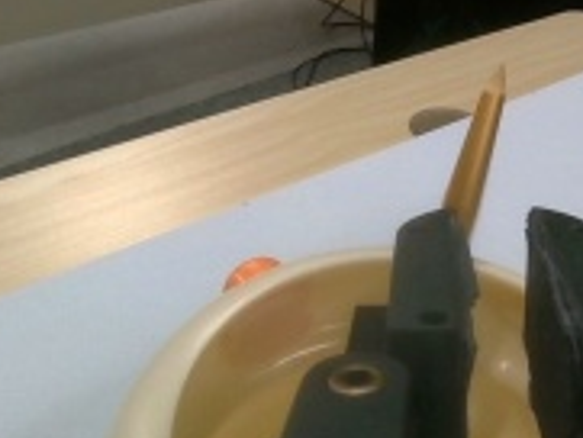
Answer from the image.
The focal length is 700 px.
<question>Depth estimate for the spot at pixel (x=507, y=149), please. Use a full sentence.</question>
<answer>The spot at pixel (x=507, y=149) is at a depth of 35 cm.</answer>
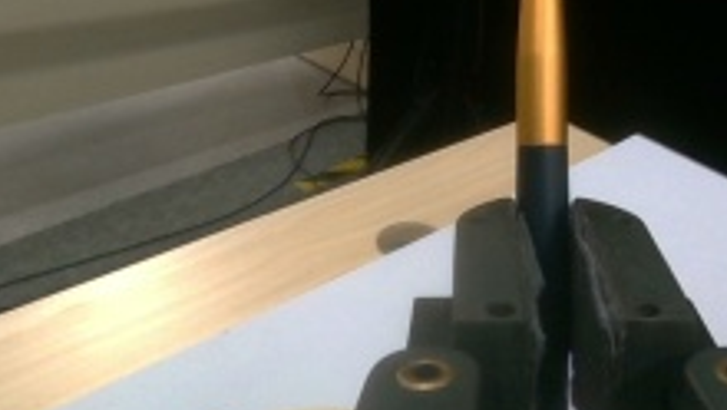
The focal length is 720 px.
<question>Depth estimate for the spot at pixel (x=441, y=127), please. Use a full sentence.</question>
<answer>The spot at pixel (x=441, y=127) is at a depth of 160 cm.</answer>
